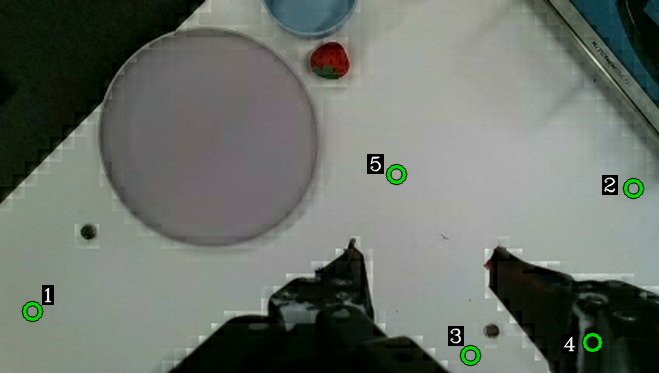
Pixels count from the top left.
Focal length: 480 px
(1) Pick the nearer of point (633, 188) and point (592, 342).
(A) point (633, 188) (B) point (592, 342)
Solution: B
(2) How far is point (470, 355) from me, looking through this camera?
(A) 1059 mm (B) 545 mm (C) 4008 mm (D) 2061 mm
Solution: B
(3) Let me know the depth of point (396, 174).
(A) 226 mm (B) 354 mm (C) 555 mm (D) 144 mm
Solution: C
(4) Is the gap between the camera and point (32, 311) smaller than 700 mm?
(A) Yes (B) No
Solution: A
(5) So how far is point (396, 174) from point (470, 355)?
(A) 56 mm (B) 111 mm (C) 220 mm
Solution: C
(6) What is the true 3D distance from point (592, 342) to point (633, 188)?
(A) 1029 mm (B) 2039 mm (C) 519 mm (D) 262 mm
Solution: C
